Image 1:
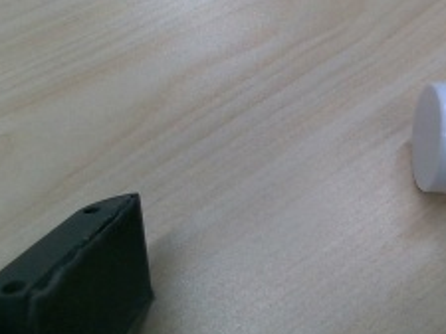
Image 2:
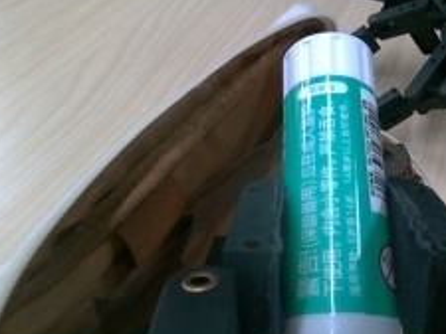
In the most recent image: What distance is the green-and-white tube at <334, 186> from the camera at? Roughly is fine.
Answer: 9 centimetres
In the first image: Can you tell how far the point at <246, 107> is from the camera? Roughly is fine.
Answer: 13 centimetres
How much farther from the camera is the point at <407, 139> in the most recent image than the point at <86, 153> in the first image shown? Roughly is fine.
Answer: 15 centimetres
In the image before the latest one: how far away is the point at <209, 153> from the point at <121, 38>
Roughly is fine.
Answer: 6 centimetres
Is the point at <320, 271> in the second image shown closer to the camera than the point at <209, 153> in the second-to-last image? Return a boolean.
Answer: true
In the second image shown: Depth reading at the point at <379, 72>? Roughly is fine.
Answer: 34 centimetres
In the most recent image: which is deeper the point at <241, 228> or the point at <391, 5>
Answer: the point at <391, 5>
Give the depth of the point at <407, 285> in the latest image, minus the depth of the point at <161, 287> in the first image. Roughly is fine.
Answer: -3 centimetres
